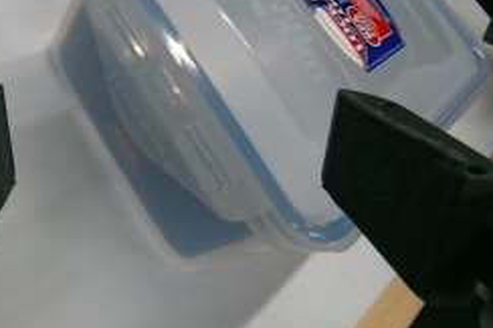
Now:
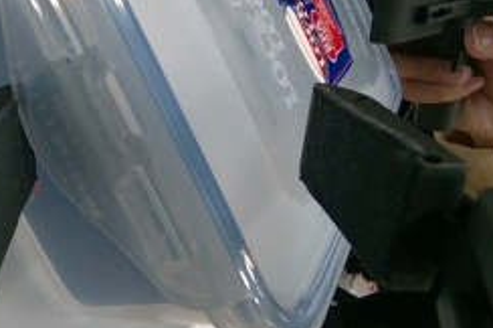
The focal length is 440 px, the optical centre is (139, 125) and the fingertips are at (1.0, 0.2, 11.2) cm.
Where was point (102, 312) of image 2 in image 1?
[201, 259]
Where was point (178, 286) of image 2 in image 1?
[224, 204]
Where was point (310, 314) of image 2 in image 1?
[341, 229]
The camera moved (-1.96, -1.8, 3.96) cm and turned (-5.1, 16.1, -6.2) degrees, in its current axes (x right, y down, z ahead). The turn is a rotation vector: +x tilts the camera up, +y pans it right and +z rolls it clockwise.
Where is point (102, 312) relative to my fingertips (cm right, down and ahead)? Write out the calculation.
In image 1: (201, 259)
Lens distortion: small
With the camera's turn undone = (201, 259) rotated by (5.1, -16.1, 6.2) degrees = (64, 217)
Parallax in y = 217 − 312 = -95 px
Pixels from centre = 217 − 125 = 92 px
Depth = (focal length × move down − pixels from centre × move ahead) ÷ parallax = (440 × (-1.8) − 92 × 3.96) ÷ (-95) = (-792 − 364.32) ÷ (-95) = -1156.32 ÷ (-95) = 12.2 cm
Right of the camera = (x − centre x) × depth ÷ focal length = (102 − 139) × 12.2 ÷ 440 = -1.0 cm
Down from the camera = (y − centre y) × depth ÷ focal length = (312 − 125) × 12.2 ÷ 440 = 5.2 cm
Offset = (right, down, depth) − fingertips = (-1.0, 5.2, 12.2) − (1.0, 0.2, 11.2) = (-2.0, 5.0, 1.0) cm
Between the fingers? no
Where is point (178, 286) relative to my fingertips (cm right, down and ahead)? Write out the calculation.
In image 1: (224, 204)
Lens distortion: small
With the camera's turn undone = (224, 204) rotated by (5.1, -16.1, 6.2) degrees = (92, 165)
Parallax in y = 165 − 286 = -121 px
Pixels from centre = 165 − 125 = 40 px
Depth = (focal length × move down − pixels from centre × move ahead) ÷ parallax = (440 × (-1.8) − 40 × 3.96) ÷ (-121) = (-792 − 158.4) ÷ (-121) = -950.4 ÷ (-121) = 7.9 cm
Right of the camera = (x − centre x) × depth ÷ focal length = (178 − 139) × 7.9 ÷ 440 = 0.7 cm
Down from the camera = (y − centre y) × depth ÷ focal length = (286 − 125) × 7.9 ÷ 440 = 2.9 cm
Offset = (right, down, depth) − fingertips = (0.7, 2.9, 7.9) − (1.0, 0.2, 11.2) = (-0.3, 2.7, -3.3) cm
Between the fingers? maybe
